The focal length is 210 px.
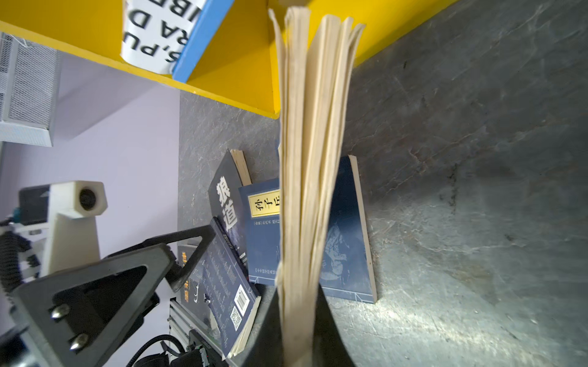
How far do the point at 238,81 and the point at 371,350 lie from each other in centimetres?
30.4

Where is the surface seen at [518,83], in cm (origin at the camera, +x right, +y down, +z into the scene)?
(14.3, -5.6, 13.2)

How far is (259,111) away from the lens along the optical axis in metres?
0.282

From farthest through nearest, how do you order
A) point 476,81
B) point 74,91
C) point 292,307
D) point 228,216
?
point 74,91
point 228,216
point 476,81
point 292,307

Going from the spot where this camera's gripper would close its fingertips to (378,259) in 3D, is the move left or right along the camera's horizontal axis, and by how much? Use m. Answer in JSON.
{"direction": "right", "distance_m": 0.077}

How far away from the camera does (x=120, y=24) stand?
0.602 ft

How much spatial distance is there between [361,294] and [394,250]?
0.165ft

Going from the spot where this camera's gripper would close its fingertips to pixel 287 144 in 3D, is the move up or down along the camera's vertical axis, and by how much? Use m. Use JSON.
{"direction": "up", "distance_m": 0.060}

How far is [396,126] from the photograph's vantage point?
0.610 ft

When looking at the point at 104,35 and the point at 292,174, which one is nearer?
the point at 292,174

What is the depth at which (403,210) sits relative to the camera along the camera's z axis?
179mm

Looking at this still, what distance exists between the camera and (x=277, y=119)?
31.2 cm

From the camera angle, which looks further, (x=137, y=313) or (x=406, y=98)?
(x=406, y=98)

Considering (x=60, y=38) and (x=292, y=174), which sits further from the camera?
(x=60, y=38)

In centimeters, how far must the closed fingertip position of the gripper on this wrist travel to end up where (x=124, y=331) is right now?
12.6

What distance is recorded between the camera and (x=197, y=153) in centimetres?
57.7

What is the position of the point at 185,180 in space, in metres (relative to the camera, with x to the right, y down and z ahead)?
(-0.349, 0.011, 0.641)

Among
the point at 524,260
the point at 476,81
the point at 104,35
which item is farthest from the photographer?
the point at 104,35

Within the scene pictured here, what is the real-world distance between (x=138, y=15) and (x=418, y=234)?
0.859 ft

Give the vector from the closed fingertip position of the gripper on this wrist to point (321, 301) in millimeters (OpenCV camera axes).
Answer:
(10, -6, -16)

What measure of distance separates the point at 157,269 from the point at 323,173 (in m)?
0.146

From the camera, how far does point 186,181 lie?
0.635 meters

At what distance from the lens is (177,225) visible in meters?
0.676

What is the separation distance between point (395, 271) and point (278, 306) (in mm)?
145

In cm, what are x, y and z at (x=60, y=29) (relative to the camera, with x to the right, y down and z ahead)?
(-17.8, -10.3, 15.5)

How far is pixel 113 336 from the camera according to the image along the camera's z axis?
0.130 meters

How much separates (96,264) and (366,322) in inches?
8.75
